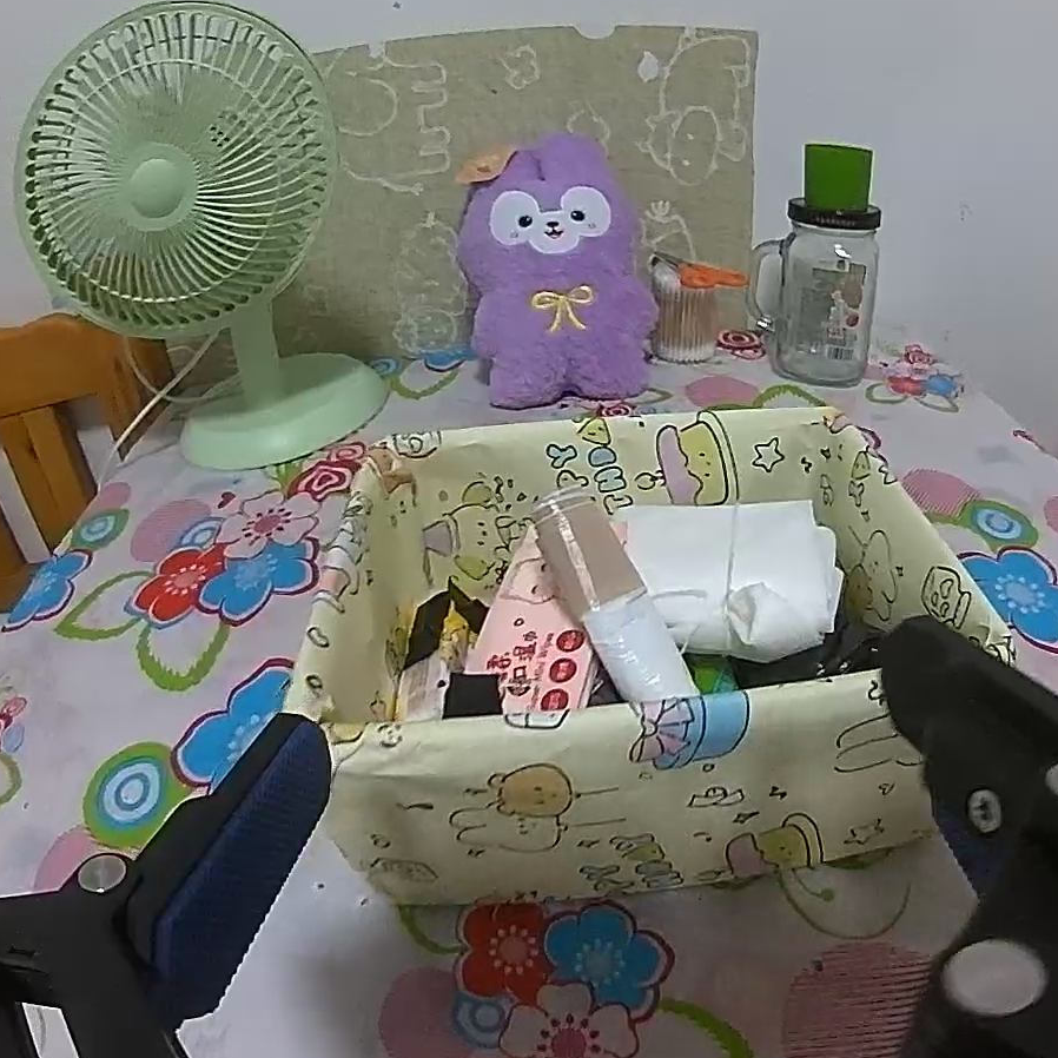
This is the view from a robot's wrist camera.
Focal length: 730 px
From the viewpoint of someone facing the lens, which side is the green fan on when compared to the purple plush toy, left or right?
right
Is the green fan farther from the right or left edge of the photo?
right
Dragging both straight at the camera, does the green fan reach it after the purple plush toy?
no
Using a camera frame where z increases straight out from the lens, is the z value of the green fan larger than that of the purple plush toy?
no
